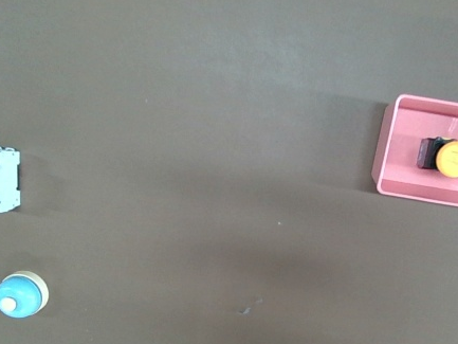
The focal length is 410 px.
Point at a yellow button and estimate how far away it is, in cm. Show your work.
Location: (456, 155)
Edges: (455, 141), (455, 177)
Apparent size = 177 − 141 = 36 px
Real size ≈ 3.8 cm
Distance from the camera = focal length × real size ÷ apparent size = 410 × 3.8 ÷ 36 = 43.3 cm
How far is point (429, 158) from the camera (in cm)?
48.2
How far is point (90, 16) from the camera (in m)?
0.49
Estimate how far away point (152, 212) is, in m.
0.55
